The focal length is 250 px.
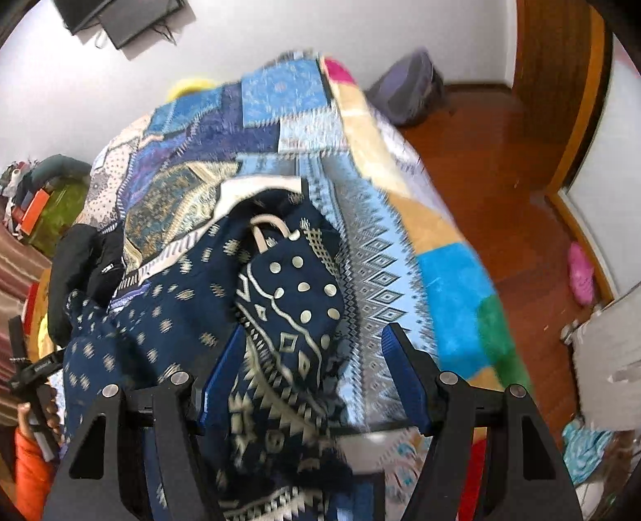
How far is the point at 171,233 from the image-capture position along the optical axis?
255 millimetres

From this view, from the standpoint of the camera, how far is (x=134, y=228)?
0.297 meters

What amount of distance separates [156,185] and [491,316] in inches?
17.96

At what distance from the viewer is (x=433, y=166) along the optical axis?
0.970 meters

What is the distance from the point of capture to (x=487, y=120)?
3.479 ft

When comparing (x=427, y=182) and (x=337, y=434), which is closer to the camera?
(x=337, y=434)

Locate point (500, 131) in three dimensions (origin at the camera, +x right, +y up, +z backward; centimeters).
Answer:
(100.1, 71.6, -100.1)

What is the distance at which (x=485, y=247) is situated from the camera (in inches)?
29.15

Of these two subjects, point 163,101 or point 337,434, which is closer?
point 337,434

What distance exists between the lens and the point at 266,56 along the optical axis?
963 mm

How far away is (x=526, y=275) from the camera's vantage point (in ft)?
2.122

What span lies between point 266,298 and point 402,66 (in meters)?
1.318

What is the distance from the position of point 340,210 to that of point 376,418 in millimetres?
173

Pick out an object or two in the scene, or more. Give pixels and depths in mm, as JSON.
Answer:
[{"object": "patchwork-covered bed", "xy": [274, 96], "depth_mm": 481}, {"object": "crumpled navy cream-patterned cotton garment", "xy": [278, 305], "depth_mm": 161}]

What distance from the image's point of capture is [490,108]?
1.116 m

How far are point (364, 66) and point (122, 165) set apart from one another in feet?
4.238

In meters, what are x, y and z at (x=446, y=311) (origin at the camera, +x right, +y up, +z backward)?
(0.096, -0.038, -0.172)

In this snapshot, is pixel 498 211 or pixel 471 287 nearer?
pixel 471 287
